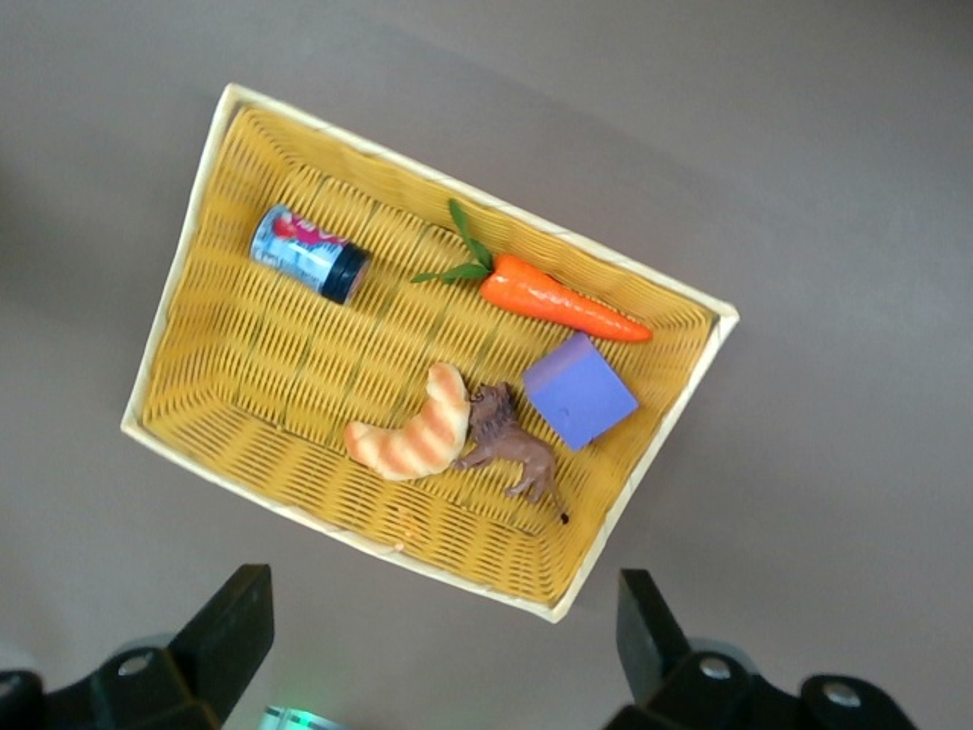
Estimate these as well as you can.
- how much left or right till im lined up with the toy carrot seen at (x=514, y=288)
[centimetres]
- Roughly 3.2 centimetres right.
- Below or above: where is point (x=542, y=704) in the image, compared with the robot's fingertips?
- Point (x=542, y=704) appears below the robot's fingertips in the image.
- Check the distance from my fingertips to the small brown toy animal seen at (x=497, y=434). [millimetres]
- 316 millimetres, roughly.
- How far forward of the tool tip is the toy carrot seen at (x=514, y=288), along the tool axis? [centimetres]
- Approx. 29.3 centimetres.
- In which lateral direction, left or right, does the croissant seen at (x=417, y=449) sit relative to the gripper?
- Left, no doubt.
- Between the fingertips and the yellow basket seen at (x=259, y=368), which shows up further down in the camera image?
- The fingertips are further down in the camera image.
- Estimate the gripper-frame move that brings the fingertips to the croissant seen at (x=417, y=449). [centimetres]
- It's 4.5 centimetres left, 4.3 centimetres down and 31.2 centimetres forward in the gripper's frame.
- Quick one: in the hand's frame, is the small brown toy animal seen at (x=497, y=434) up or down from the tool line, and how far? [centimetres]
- Move the gripper 3.1 centimetres down.
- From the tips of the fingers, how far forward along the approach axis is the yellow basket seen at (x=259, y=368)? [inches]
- Around 13.6 inches forward.
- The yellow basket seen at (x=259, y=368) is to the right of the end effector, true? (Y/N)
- N.
